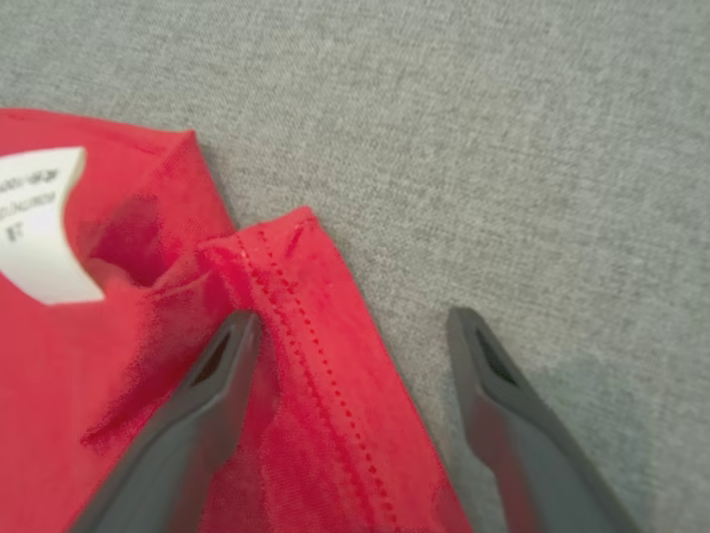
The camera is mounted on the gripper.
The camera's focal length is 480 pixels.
Could you estimate how far the stitched red hem @ (x=316, y=344) is from the camera in centimetres? Roughly is fine. Leave out the unit.
=> 10
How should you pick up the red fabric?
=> Pinch the raised stitched edge gently between your fingers and lift it slowly so it doesn't snag.
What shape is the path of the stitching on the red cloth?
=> Long, nearly straight lines
is the spot at pixel (x=28, y=39) further away than 30 centimeters from cam
(yes/no)
=> No.
What is the true 3D distance from the white care label @ (x=24, y=223) to the spot at pixel (x=508, y=326) in centimetres? Roughly is fine. Leave out the unit.
=> 9
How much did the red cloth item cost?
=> Can't tell from the photo
